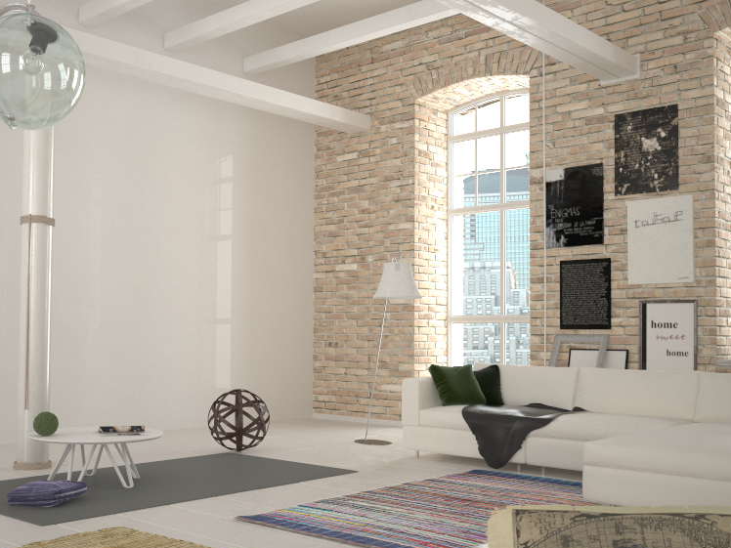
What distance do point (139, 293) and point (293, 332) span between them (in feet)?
7.74

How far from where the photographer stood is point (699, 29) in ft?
26.9

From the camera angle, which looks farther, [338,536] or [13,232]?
[13,232]

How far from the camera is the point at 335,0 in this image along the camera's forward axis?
9.87 m

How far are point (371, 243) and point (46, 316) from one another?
188 inches

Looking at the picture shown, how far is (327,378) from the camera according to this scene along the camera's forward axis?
1072 centimetres

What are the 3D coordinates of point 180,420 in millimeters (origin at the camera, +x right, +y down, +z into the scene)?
(-2000, 1585, 9232)

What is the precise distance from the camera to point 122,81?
8.85 metres

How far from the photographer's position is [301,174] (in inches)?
428

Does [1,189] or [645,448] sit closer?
[645,448]

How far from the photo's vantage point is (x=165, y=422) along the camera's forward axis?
29.8 ft

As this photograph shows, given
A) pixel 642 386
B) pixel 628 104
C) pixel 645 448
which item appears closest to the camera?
pixel 645 448

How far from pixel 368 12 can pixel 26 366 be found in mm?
6008

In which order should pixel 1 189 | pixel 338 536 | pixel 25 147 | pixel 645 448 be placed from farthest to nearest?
pixel 1 189 → pixel 25 147 → pixel 645 448 → pixel 338 536

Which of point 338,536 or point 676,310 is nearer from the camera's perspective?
point 338,536

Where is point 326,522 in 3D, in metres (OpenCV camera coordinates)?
(-0.21, 1.36, 4.73)

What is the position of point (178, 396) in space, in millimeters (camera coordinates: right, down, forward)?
(-2018, 1318, 9221)

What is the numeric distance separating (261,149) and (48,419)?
549 centimetres

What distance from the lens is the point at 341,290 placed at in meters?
10.7

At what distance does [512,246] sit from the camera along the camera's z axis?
10.0 m

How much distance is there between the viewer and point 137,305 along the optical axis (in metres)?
8.86

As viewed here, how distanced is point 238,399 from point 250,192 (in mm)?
3460

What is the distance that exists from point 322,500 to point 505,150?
230 inches
